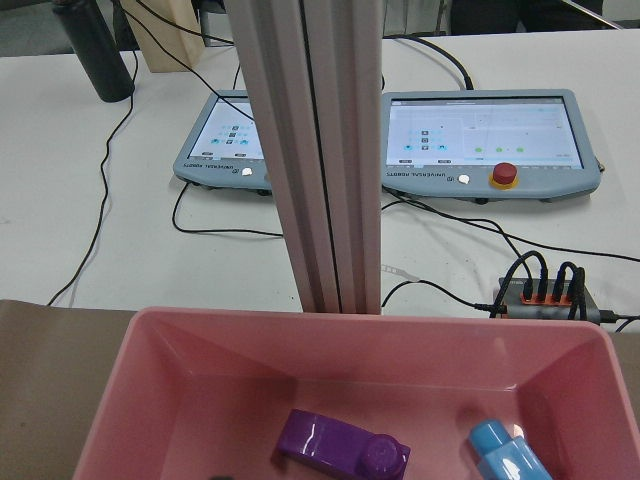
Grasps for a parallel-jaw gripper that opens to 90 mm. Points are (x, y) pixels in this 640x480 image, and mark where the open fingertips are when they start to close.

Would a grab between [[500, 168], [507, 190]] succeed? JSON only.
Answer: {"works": true}

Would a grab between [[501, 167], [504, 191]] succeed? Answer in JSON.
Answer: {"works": true}

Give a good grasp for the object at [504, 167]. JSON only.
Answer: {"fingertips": [[480, 188], [525, 169]]}

